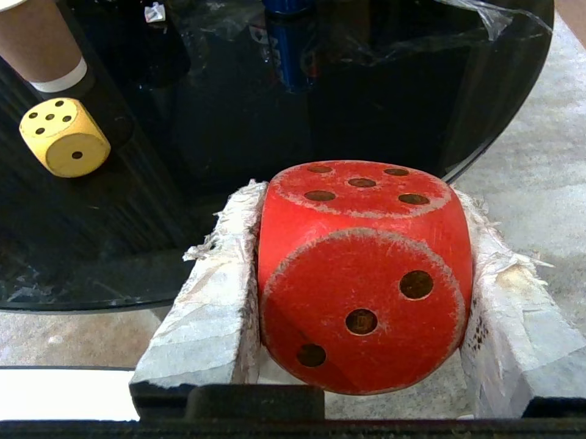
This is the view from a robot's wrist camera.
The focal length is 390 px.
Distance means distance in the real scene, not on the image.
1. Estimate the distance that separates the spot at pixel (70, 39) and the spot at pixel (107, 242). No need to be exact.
About 0.23 m.
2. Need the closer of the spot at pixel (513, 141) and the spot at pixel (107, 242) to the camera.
The spot at pixel (107, 242).
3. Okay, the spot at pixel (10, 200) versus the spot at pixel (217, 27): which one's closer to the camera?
The spot at pixel (10, 200).
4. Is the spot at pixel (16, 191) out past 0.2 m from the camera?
Yes.
